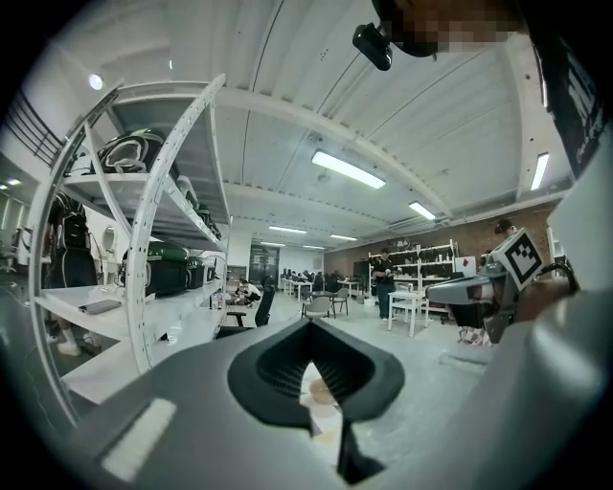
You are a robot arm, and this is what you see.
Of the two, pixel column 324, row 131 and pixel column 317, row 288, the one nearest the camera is pixel column 324, row 131.
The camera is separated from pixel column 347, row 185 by 2.62 m.
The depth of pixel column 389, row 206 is 3.27 m.
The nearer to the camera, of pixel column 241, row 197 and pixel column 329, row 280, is pixel column 241, row 197.
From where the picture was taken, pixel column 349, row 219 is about 4.05 m away.
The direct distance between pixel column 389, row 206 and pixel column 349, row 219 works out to 1.17 m.
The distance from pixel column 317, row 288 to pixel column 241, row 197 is 3.33 m.
